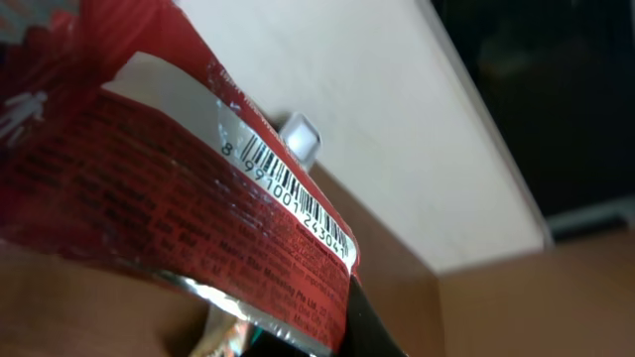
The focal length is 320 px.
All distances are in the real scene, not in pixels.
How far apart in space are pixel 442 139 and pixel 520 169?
0.297 metres

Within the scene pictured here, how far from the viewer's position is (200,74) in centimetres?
5.9

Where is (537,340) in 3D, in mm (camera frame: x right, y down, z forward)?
(588, 437, 862)

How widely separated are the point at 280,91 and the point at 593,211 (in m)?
0.960

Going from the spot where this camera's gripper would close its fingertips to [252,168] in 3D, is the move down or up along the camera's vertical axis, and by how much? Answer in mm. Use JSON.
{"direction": "up", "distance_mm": 36}

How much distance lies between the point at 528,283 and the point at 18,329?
1.121 m

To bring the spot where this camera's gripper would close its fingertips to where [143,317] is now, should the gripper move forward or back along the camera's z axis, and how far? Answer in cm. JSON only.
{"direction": "forward", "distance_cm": 27.9}

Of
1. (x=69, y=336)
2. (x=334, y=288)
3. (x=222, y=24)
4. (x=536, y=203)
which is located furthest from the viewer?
(x=536, y=203)

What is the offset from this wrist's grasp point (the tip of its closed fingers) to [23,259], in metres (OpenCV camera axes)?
(-0.289, 0.045, 0.216)

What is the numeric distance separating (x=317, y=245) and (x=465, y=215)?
3.071 feet

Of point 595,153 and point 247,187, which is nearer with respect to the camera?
point 247,187

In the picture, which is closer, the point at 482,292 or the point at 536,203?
the point at 536,203

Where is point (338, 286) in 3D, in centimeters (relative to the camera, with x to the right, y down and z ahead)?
(0.4, 2.5, 7.4)

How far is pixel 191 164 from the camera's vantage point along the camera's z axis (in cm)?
5.5

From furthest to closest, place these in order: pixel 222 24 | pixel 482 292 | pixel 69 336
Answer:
1. pixel 482 292
2. pixel 222 24
3. pixel 69 336

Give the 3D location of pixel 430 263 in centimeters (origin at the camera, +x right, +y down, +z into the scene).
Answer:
(38.7, 29.6, 113.0)

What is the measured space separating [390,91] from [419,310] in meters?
0.649

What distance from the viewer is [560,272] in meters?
0.908

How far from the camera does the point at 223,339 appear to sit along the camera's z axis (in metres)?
0.346

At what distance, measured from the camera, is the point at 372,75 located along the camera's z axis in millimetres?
610

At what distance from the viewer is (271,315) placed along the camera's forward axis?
0.190ft

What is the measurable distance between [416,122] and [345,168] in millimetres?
209

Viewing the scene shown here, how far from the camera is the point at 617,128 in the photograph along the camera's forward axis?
75.0 cm

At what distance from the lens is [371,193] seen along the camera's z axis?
87.2 cm

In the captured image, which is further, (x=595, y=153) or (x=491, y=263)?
(x=491, y=263)

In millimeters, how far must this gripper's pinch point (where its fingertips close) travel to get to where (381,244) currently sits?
834

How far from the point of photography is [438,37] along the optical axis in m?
0.557
